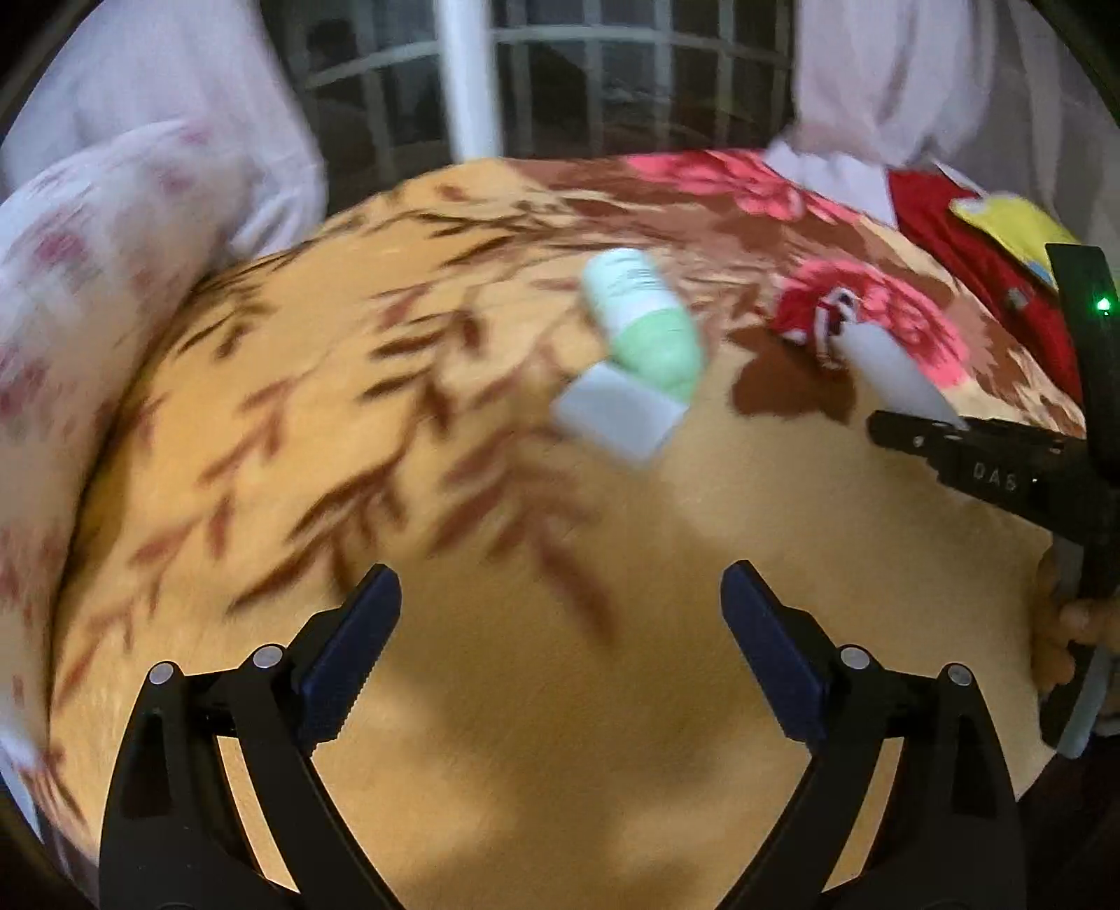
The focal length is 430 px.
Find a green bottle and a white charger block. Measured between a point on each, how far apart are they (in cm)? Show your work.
Green bottle: pixel (651, 333), depth: about 20.4 cm
White charger block: pixel (608, 409), depth: about 19.9 cm
Offset across the image: about 4.5 cm
Depth offset = 20.4 - 19.9 = 0.5 cm
Straight-line distance = sqrt(offset across the image^2 + depth offset^2) = sqrt(4.5^2 + 0.5^2) = 4.5 cm
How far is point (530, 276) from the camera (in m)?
0.296
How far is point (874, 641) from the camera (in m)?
0.112
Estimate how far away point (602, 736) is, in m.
0.105
